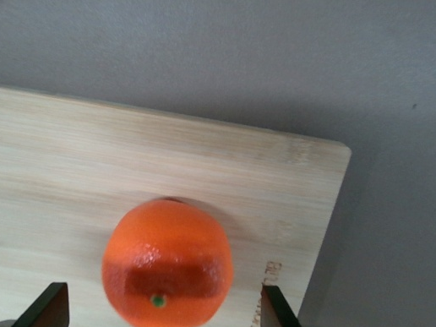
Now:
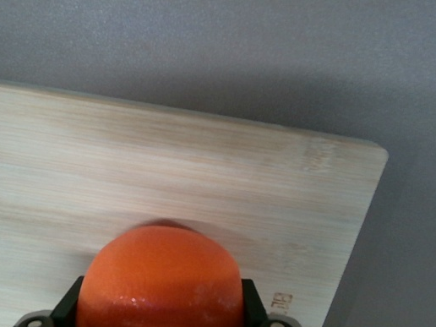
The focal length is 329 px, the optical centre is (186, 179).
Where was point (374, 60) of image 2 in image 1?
[340, 81]
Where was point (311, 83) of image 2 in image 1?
[293, 98]
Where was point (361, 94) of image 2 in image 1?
[331, 106]
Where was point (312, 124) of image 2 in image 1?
[295, 129]
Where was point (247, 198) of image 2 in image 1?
[246, 185]
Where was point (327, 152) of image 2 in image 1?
[305, 149]
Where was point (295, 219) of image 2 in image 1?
[282, 201]
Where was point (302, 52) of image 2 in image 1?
[286, 75]
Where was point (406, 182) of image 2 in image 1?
[369, 174]
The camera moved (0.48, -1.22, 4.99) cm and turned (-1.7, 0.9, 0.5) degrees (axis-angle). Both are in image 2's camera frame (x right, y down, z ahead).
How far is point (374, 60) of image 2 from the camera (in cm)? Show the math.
Match in image 1: (340, 81)
Lens distortion: small
Without the rotation = (340, 81) rotated by (1.7, -0.9, -0.5) degrees = (334, 70)
Parallax in x = 334 − 374 = -40 px
Pixels from centre = 334 − 186 = 148 px
Depth = (focal length × move right − pixels from centre × move ahead) ÷ parallax = (329 × 0.48 − 148 × 4.99) ÷ (-40) = (157.92 − 738.52) ÷ (-40) = -580.6 ÷ (-40) = 14.5 cm
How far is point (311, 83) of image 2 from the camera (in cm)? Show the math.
Match in image 1: (293, 98)
Lens distortion: small
Without the rotation = (293, 98) rotated by (1.7, -0.9, -0.5) degrees = (287, 87)
Parallax in x = 287 − 311 = -24 px
Pixels from centre = 287 − 186 = 101 px
Depth = (focal length × move right − pixels from centre × move ahead) ÷ parallax = (329 × 0.48 − 101 × 4.99) ÷ (-24) = (157.92 − 503.99) ÷ (-24) = -346.07 ÷ (-24) = 14.4 cm
